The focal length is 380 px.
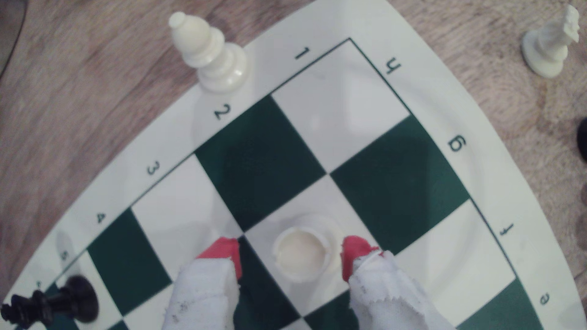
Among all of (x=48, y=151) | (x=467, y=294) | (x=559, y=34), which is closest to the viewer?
(x=559, y=34)

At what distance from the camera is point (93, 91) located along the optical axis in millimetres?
155

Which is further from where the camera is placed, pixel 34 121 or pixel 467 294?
pixel 34 121

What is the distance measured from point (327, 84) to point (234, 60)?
36 millimetres

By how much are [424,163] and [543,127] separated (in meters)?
0.056

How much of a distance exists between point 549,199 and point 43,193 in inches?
9.52

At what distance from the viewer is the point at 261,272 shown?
132 mm

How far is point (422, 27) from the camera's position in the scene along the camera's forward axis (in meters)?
0.133

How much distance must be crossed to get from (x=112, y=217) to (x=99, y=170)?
0.023 m

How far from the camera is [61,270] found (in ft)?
0.486

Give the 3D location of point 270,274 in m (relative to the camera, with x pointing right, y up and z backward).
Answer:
(-0.014, -0.037, -0.132)

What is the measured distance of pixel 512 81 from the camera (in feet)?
0.411

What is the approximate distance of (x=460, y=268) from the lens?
122 mm

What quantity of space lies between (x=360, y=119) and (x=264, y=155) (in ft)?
0.121

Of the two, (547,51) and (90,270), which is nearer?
(547,51)

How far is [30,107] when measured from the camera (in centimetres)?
16.6

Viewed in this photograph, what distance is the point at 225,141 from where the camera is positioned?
14.0cm

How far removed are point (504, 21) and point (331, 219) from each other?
0.363 feet

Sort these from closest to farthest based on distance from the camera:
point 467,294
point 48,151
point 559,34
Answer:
point 559,34 < point 467,294 < point 48,151

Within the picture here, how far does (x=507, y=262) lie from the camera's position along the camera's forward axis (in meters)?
0.119

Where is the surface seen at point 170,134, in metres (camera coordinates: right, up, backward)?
(-0.056, 0.015, -0.144)

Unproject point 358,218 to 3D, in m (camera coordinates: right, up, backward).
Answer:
(0.017, -0.016, -0.129)
